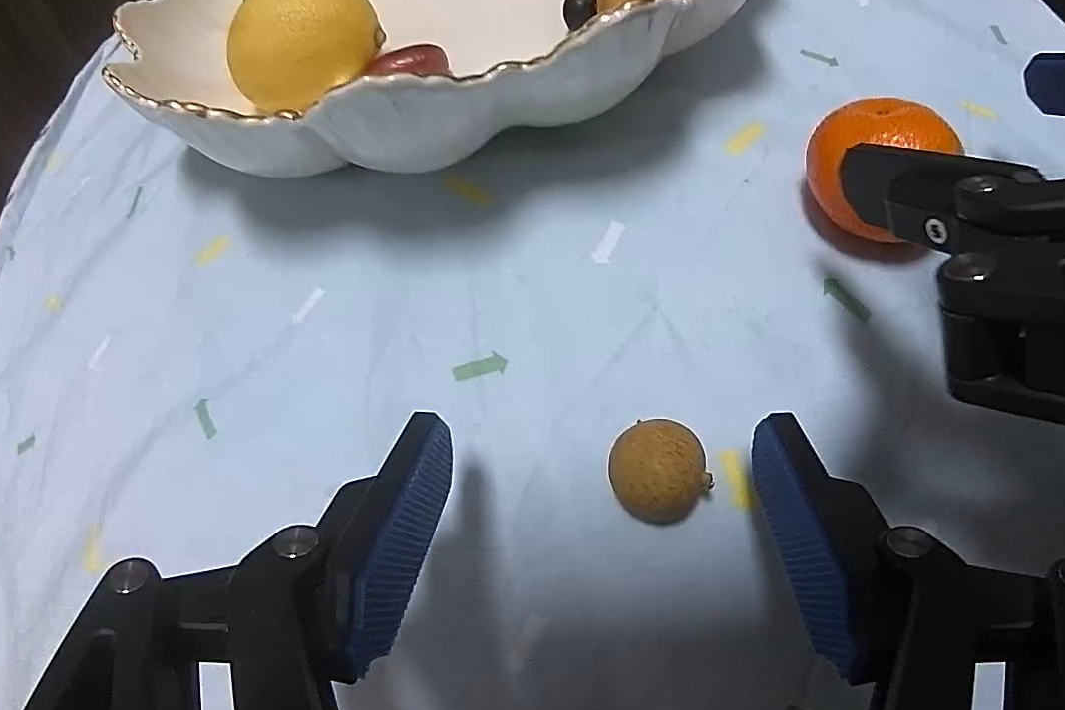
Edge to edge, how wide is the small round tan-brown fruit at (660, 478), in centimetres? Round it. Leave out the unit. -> 2
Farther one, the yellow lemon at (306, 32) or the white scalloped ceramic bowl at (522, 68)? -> yellow lemon
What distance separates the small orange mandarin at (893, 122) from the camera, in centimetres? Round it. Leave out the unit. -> 15
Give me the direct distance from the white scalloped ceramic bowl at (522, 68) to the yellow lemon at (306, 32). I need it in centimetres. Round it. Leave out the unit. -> 10
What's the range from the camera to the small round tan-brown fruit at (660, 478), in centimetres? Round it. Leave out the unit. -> 13
